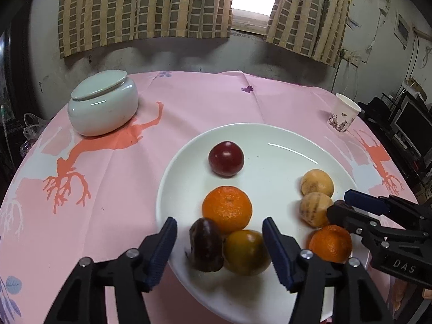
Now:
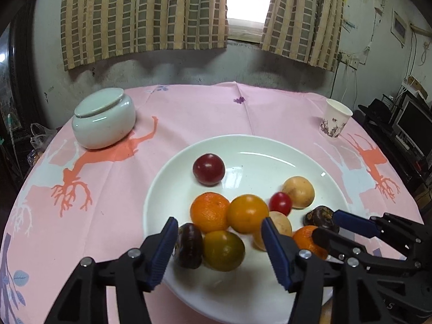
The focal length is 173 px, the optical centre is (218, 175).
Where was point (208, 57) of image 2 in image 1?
[210, 46]
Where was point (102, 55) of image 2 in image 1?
[100, 42]
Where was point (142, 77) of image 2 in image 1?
[140, 65]
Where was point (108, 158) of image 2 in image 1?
[108, 146]
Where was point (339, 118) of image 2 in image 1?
[349, 114]
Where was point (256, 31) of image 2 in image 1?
[260, 23]
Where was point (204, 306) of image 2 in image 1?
[235, 315]
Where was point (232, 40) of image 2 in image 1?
[236, 31]
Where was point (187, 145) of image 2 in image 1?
[199, 132]
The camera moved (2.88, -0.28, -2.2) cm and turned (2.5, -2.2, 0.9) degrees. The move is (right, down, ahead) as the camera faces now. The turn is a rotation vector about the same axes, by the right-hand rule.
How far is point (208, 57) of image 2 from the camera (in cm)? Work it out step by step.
Match in image 1: (210, 46)
Lens distortion: too large to triangulate
Depth ~ 74.9 cm
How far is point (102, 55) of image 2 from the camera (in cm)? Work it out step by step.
Match in image 1: (100, 42)
Lens distortion: too large to triangulate
Depth ~ 56.9 cm
